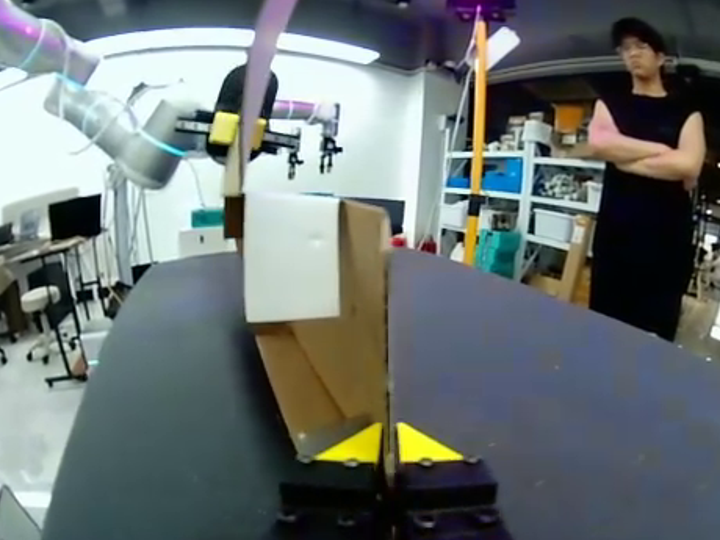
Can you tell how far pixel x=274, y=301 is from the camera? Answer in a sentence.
The camera is separated from pixel x=274, y=301 by 11.4 centimeters.
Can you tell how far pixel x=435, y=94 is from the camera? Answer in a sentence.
The camera is separated from pixel x=435, y=94 by 345.5 centimeters.
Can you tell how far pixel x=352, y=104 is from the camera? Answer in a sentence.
The camera is separated from pixel x=352, y=104 by 326.4 centimeters.
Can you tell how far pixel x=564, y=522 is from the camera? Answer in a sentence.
The camera is separated from pixel x=564, y=522 by 10.6 centimeters.
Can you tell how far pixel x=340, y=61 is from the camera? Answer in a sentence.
The camera is separated from pixel x=340, y=61 by 308.7 centimeters.
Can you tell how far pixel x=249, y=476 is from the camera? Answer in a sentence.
The camera is separated from pixel x=249, y=476 by 14.6 centimeters.
